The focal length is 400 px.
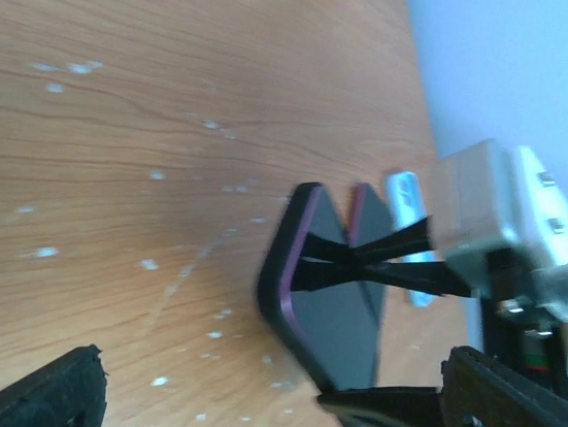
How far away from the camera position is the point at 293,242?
163 millimetres

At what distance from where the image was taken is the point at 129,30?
0.677ft

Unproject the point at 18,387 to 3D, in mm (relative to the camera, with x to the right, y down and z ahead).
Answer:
(-47, 31, 68)

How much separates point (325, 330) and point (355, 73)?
0.329m

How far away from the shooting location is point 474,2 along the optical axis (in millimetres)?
640

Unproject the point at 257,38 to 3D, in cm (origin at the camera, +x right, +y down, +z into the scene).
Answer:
(-2.0, -12.8, 29.8)

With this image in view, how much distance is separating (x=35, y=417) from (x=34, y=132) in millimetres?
131

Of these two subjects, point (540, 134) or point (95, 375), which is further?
point (540, 134)

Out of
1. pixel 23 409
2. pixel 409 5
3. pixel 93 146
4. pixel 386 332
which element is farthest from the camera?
pixel 409 5

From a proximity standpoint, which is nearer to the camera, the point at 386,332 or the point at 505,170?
the point at 505,170

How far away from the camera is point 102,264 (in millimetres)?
174

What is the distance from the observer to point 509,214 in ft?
0.387

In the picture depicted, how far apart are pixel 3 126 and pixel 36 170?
0.020 metres

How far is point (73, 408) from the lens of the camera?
7.6 centimetres

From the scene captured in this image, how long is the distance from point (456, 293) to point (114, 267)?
0.621 ft

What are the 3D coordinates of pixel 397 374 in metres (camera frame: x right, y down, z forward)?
(0.113, 0.161, 0.400)

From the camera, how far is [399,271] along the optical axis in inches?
9.39

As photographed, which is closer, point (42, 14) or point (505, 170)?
point (505, 170)

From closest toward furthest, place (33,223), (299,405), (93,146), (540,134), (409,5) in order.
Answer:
(33,223) < (93,146) < (299,405) < (540,134) < (409,5)

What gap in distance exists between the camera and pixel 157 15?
8.82 inches

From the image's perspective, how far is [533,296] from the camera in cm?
11.9

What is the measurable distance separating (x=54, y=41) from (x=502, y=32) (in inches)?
25.57

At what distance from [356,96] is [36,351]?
0.372 m
